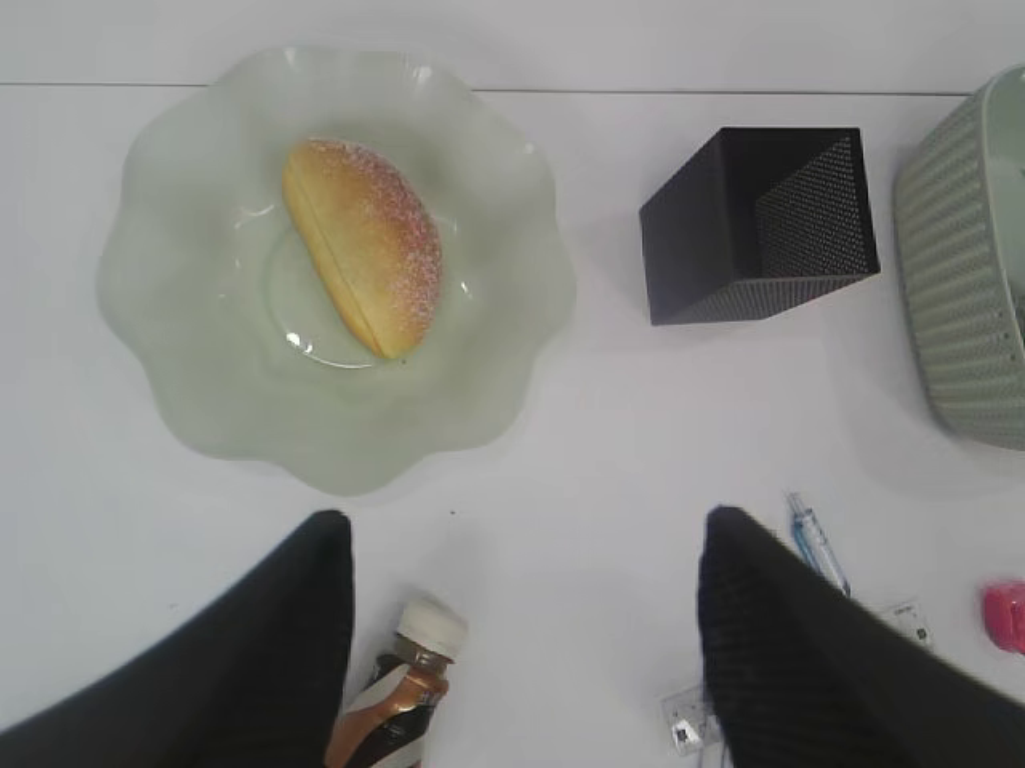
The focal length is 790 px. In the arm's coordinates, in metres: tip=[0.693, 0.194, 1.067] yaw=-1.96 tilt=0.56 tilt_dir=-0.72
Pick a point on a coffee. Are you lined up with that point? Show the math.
Coffee: at (401, 704)
Where the gripper would land: (404, 509)
Offset right in the picture: about -0.001 m
Offset up in the picture: about -0.085 m
Picture right, in the arm's axes = (cos(yaw), sin(yaw)) = (cos(-1.96), sin(-1.96)) = (-0.379, -0.925)
Picture up, in the arm's axes = (-sin(yaw), cos(yaw)) = (0.925, -0.379)
Move = offset right * picture right + offset up * picture up = -0.001 * (-0.379, -0.925) + (-0.085) * (0.925, -0.379) = (-0.078, 0.033) m
Goal = tip + move = (0.693, 0.194) + (-0.078, 0.033) = (0.615, 0.227) m
Distance to move = sqrt((-0.078)^2 + 0.033^2) = 0.085 m
Lined up (within 0.02 m)? 0.085 >= 0.02, so no
